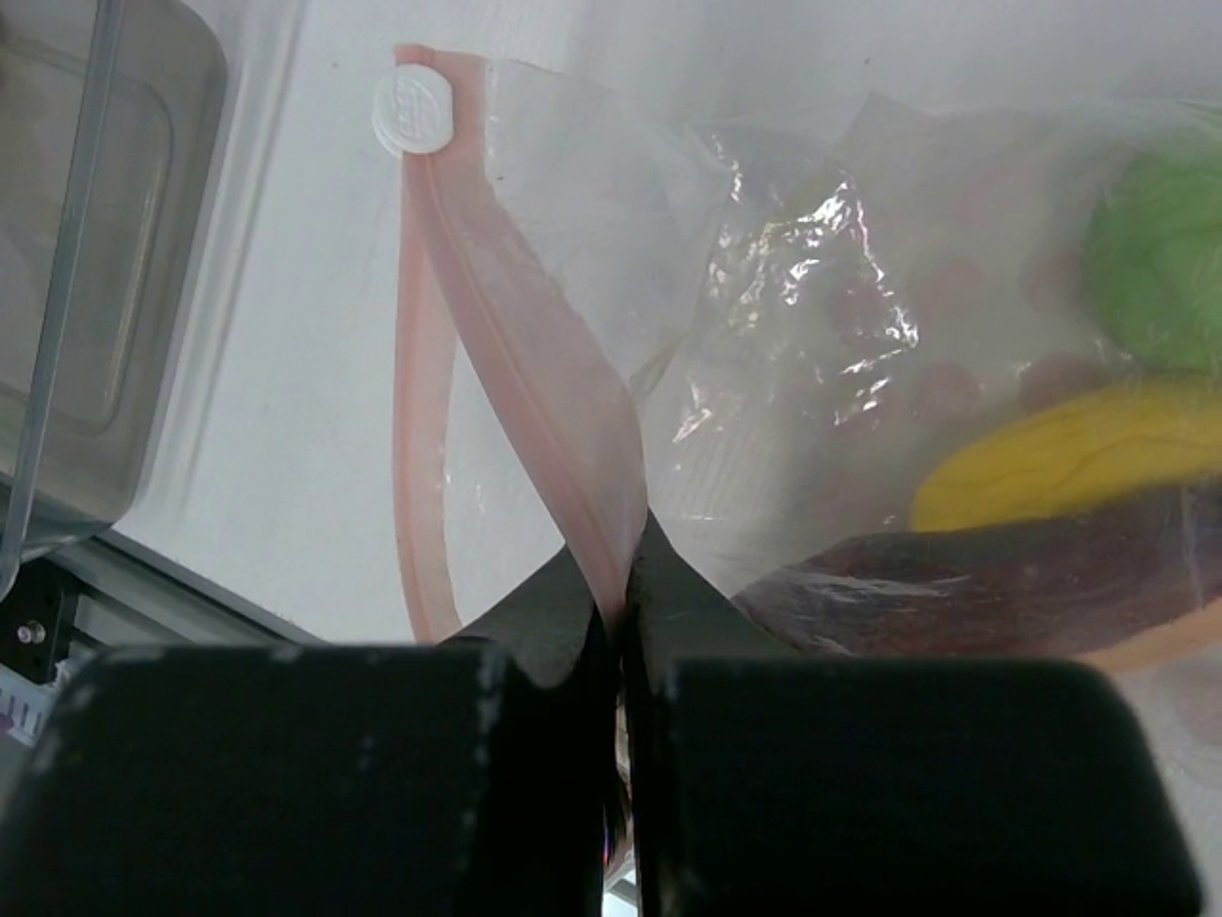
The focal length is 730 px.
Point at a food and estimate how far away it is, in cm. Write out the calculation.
Position in the image: (1127, 438)
Edges: (1053, 409), (1078, 511)
Size in the image = √((1078 - 1053)² + (511 - 409)²) = 105 px
True size ≈ 3.4 cm
Depth = focal length · true size / size in the image = 730 · 3.4 / 105 = 23.6 cm
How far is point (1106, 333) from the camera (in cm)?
23.6
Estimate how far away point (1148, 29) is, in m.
0.23
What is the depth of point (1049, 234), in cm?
24.4
